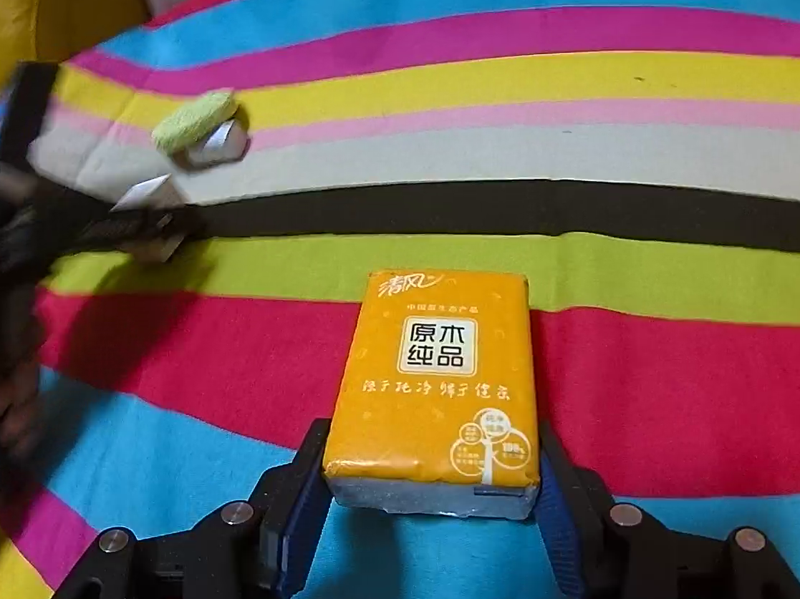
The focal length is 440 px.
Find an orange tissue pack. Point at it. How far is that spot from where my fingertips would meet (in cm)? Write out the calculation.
Where the fingertips would meet: pixel (432, 431), depth ~ 12.9 cm
Orange tissue pack: pixel (437, 384), depth ~ 10.7 cm
Ahead = object depth - fingertip depth = 10.7 - 12.9 = -2.2 cm
Right of the fingertips ~ 0.1 cm
Down from the fingertips ~ -1.8 cm
Distance = sqrt(ahead**2 + right**2 + down**2) = sqrt((-2.2)**2 + 0.1**2 + (-1.8)**2) = 2.8 cm
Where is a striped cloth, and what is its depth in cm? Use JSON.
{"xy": [723, 391], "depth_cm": 11.5}
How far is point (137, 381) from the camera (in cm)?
17.1
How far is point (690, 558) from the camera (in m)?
0.061
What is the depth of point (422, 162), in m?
0.227
